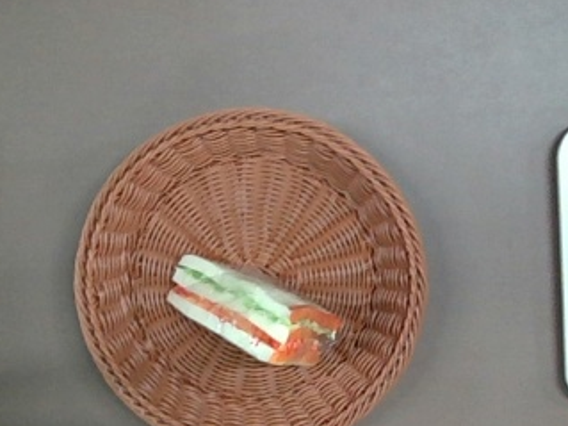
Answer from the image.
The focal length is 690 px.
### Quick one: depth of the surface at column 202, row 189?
around 61 cm

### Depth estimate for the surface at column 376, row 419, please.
around 64 cm

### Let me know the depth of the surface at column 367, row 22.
around 62 cm

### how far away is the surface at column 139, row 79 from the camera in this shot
around 62 cm

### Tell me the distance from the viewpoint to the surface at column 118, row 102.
around 62 cm

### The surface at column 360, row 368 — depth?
around 60 cm

